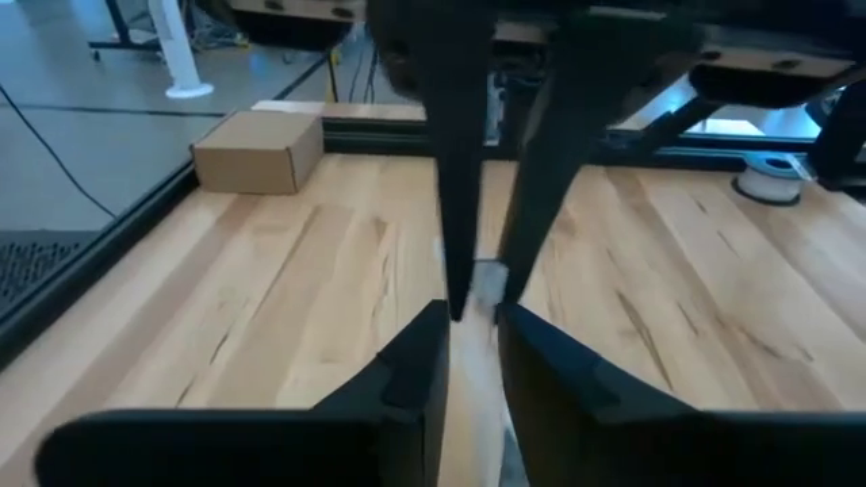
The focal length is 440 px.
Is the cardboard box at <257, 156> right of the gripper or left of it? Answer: left
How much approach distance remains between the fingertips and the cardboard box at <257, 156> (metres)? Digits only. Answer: 0.347
